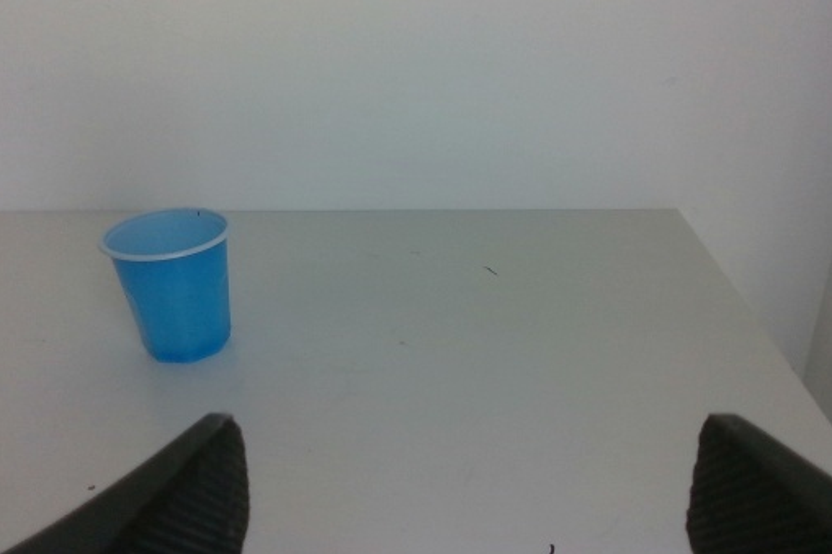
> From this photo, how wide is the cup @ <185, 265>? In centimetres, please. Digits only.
5.7
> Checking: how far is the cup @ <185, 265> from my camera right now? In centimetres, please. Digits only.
40.5
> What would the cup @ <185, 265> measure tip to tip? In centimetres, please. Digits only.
9.1
